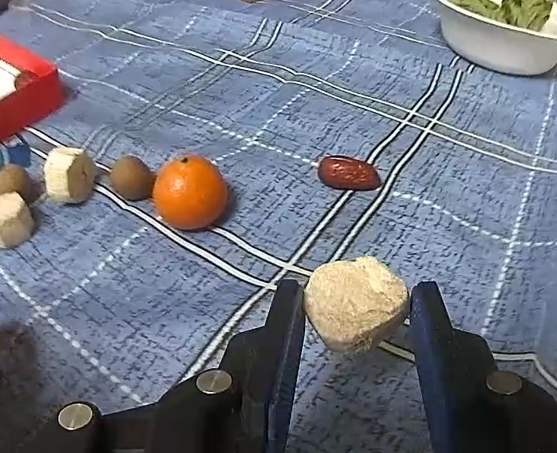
Point (425, 94) is further than point (12, 296) by how much? (Unit: mm) Just the number. 121
please estimate depth for point (189, 360)
(Unit: mm) Just the number. 171
Tell me the distance between the camera and point (213, 345). (Unit: mm) Just the number. 174
